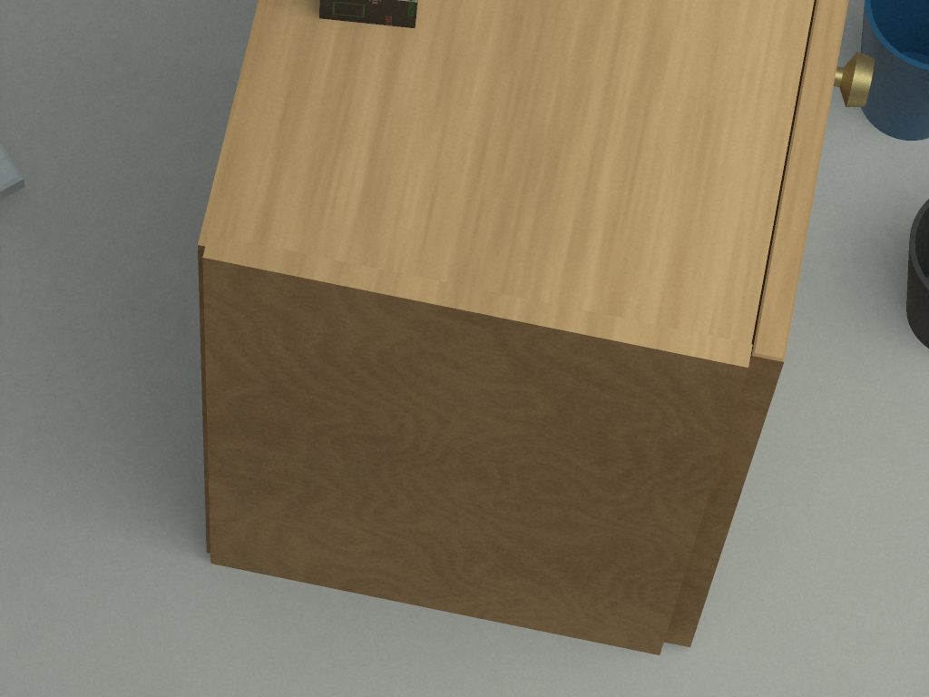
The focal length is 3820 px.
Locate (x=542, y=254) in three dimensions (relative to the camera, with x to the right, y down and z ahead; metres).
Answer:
(0.033, -0.040, 1.629)

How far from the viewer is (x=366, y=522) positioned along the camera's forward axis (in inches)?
73.54

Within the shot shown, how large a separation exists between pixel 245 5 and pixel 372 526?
362 millimetres

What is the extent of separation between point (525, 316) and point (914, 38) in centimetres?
54.5

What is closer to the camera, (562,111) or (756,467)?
(562,111)

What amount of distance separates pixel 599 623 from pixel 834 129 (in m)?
0.33

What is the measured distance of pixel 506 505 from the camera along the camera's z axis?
1.81 metres

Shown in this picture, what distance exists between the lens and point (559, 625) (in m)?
1.95

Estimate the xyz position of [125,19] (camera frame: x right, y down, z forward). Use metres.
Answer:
(-0.185, -0.180, 2.088)

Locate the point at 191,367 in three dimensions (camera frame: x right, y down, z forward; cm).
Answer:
(-14.3, 1.0, 200.9)

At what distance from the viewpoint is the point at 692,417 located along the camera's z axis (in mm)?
1673

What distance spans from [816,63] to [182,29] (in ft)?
1.71

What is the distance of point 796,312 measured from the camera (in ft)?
6.69

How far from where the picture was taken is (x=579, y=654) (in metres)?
1.96

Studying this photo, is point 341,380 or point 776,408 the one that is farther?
point 776,408

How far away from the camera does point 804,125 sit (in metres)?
1.66

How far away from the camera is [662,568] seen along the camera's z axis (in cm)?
184.6

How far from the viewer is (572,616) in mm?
1932

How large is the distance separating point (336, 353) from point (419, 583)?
0.902ft

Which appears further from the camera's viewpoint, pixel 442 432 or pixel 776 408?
pixel 776 408

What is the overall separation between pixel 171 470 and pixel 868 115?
43.0 cm
